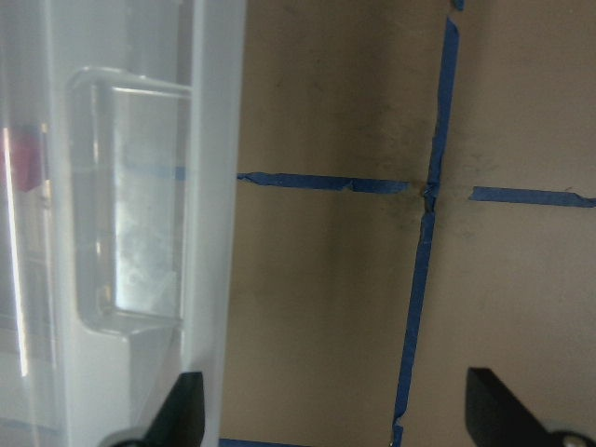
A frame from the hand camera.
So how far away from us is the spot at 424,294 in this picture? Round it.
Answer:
13 inches
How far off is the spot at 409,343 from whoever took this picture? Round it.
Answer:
13 inches
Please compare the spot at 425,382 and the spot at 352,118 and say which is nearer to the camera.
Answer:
the spot at 352,118
